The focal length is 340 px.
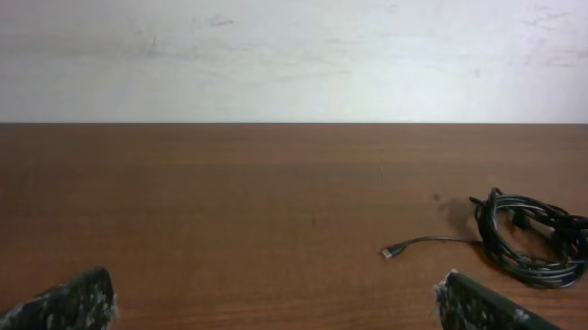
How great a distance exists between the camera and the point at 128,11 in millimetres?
513

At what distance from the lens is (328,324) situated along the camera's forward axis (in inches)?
10.80

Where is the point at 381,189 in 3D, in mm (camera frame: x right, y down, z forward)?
(114, 32, 451)

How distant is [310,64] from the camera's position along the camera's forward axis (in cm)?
58.5

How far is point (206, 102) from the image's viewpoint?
59.6cm

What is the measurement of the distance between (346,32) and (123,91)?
1.271ft

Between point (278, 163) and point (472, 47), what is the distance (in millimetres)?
403

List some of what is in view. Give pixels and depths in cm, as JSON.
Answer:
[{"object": "white wall", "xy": [284, 41], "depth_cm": 56.2}]

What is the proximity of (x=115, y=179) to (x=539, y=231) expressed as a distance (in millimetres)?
517

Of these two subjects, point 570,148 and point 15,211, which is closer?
point 15,211

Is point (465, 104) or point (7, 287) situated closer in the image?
point (7, 287)

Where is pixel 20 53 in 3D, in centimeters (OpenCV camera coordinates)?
(-43.0, -17.6, 52.2)

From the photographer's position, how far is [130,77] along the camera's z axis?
1.839 ft

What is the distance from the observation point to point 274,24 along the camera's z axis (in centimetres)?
54.8

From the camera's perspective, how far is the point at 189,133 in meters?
0.568

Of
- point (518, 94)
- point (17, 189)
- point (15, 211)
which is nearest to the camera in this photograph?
point (15, 211)

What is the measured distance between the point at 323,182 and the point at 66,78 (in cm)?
45.4

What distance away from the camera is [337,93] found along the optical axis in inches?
24.15
